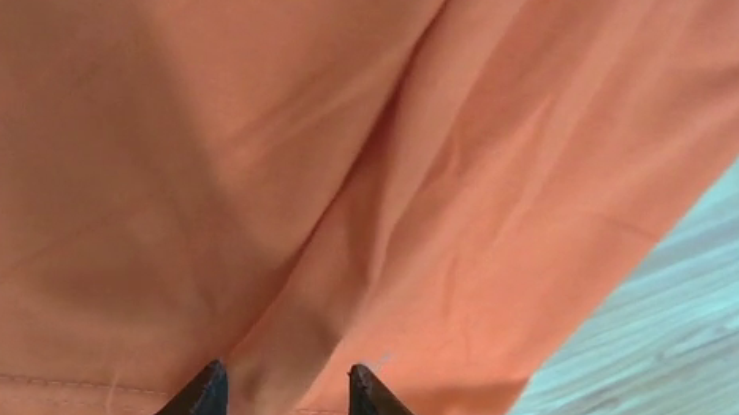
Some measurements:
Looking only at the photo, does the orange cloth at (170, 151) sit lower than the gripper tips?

no

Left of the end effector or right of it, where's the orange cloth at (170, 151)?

left

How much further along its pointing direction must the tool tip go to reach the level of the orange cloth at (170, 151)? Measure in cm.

2.6

